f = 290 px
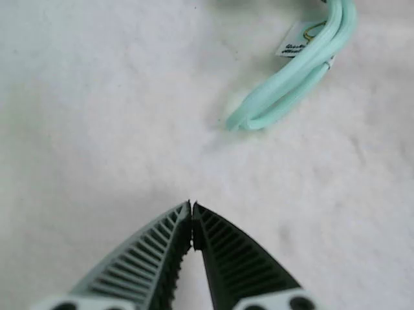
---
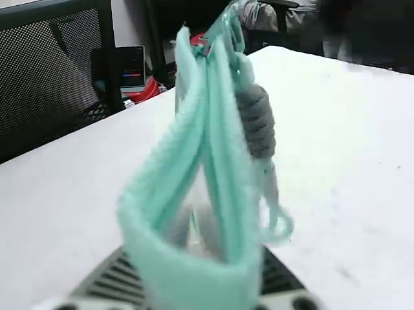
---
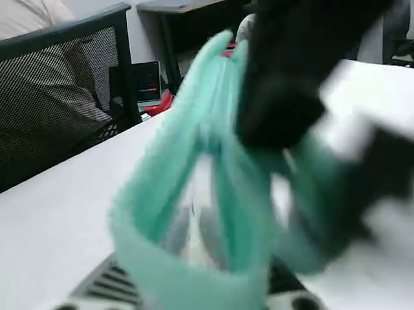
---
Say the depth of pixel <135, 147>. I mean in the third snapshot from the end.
Approx. 17.6 centimetres.

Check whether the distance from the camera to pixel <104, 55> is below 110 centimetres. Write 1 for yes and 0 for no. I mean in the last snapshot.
1

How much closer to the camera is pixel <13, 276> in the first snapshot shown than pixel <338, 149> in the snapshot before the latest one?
22.9 centimetres.

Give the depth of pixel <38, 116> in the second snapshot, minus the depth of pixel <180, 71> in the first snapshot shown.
44.3 centimetres.

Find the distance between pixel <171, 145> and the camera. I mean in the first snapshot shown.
Approx. 17.5 centimetres.

